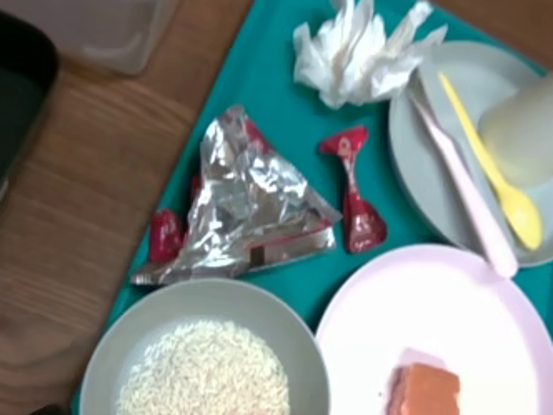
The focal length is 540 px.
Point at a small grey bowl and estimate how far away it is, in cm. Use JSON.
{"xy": [209, 299], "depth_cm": 29.8}
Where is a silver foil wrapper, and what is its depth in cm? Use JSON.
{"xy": [260, 215], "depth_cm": 31.9}
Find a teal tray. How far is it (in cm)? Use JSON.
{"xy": [290, 114], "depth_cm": 37.8}
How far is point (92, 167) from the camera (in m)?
0.321
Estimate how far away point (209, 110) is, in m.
0.344
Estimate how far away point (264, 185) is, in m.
0.326
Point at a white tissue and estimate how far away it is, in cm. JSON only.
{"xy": [353, 65], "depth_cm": 35.9}
